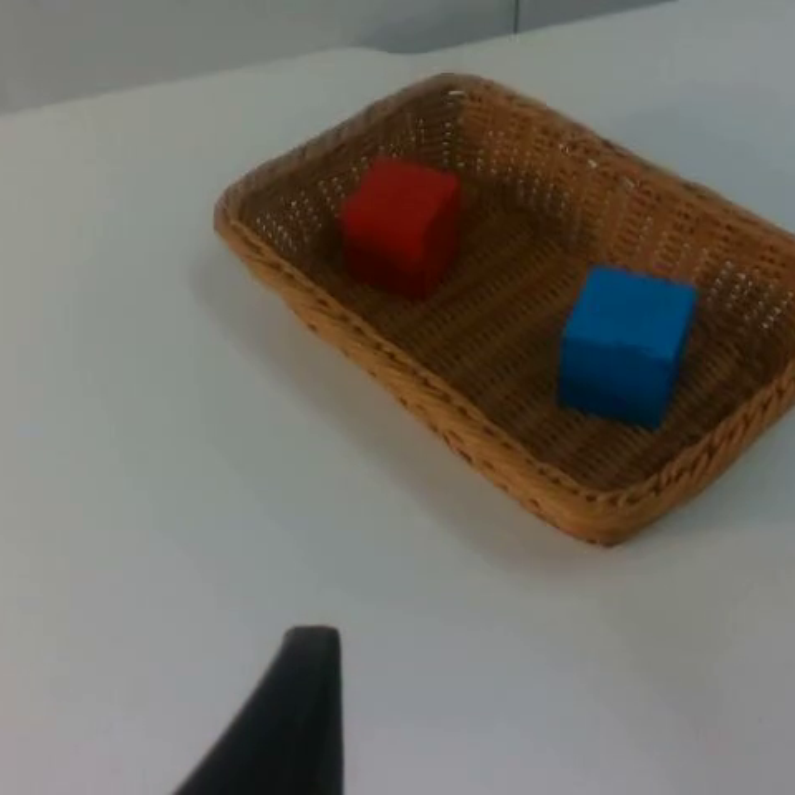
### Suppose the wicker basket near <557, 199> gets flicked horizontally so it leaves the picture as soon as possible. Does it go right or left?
right

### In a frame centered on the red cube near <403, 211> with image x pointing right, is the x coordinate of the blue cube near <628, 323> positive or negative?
positive

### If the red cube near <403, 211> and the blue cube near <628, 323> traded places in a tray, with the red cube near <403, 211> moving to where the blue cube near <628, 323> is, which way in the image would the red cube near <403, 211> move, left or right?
right

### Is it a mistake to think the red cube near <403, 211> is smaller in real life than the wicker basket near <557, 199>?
no

